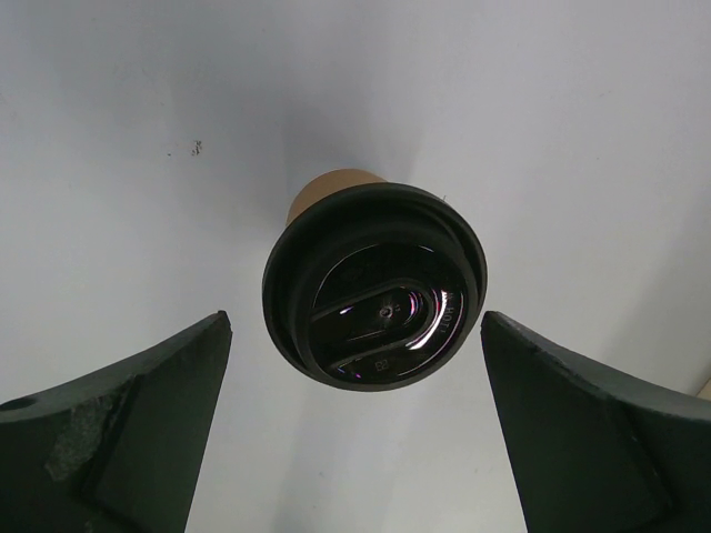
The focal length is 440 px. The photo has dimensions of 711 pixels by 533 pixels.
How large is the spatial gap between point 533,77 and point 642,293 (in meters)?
0.190

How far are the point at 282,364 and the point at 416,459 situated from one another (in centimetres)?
15.0

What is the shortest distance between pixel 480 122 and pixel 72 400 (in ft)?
0.739

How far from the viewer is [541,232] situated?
0.278 meters

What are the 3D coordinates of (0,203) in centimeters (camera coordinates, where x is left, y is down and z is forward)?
(17.5, -3.2, 21.0)

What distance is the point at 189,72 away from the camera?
0.200 m

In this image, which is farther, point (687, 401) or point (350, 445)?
point (350, 445)

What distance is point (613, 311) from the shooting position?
32.3cm

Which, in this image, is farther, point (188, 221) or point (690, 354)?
point (690, 354)

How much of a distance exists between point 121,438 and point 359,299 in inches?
3.23

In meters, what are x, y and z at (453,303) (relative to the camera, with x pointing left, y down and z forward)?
(-0.034, 0.012, 0.155)

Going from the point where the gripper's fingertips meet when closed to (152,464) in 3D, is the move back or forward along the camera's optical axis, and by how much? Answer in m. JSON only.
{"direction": "back", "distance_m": 0.056}

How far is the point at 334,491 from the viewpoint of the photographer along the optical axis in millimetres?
352

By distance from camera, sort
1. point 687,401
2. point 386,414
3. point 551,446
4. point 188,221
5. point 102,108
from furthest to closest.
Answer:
point 386,414 → point 188,221 → point 102,108 → point 551,446 → point 687,401

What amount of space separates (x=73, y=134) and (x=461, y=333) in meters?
0.198

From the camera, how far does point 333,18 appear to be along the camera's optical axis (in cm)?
20.2

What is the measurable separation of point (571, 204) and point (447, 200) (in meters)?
0.085

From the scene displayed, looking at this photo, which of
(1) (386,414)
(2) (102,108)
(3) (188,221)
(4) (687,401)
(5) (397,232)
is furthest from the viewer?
(1) (386,414)

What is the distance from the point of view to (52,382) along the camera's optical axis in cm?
25.7

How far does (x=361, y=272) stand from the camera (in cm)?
14.4

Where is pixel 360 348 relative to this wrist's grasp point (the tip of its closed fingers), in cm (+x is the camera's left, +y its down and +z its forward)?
(-0.2, 1.0, 0.6)

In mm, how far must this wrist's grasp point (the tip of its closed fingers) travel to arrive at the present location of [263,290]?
34

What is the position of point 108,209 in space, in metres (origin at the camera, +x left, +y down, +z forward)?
(0.128, -0.031, 0.220)

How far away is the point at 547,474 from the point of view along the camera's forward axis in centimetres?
9.8

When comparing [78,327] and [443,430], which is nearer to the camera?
[78,327]

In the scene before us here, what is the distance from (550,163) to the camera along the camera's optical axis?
25.8 cm

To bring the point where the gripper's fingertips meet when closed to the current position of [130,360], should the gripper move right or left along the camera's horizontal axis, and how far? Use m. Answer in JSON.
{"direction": "left", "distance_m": 0.051}
